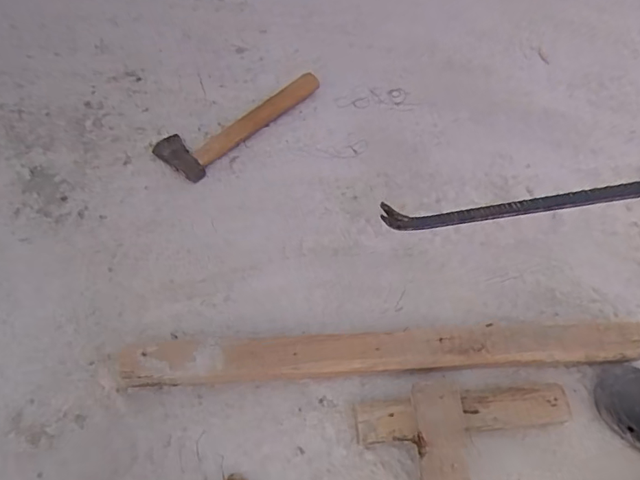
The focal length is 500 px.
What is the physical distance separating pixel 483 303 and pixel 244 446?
1.405 feet

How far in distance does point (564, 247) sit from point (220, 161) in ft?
2.039

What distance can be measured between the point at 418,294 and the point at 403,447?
0.775ft

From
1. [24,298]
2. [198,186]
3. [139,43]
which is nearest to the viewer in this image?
[24,298]

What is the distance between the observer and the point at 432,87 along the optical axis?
1.015 m

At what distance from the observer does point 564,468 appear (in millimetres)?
693

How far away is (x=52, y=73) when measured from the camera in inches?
40.20

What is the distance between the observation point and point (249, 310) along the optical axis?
2.573ft

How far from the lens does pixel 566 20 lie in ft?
3.672

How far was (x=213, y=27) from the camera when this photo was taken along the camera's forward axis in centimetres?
108.8

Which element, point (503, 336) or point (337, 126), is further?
point (337, 126)

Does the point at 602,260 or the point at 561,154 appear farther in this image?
the point at 561,154

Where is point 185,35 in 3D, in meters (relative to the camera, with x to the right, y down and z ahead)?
(-0.291, -0.443, 1.077)

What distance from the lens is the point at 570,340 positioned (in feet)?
2.423

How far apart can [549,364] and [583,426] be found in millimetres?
94

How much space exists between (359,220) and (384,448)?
371mm

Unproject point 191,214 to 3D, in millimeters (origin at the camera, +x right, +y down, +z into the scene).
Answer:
(-222, -44, 860)

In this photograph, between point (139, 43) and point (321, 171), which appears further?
point (139, 43)

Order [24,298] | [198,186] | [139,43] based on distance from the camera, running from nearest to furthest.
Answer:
[24,298]
[198,186]
[139,43]

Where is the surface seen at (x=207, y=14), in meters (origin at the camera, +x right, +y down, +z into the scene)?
(-0.250, -0.500, 1.102)

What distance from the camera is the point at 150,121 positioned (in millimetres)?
960

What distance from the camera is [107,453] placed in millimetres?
685

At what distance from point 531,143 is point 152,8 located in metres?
0.838
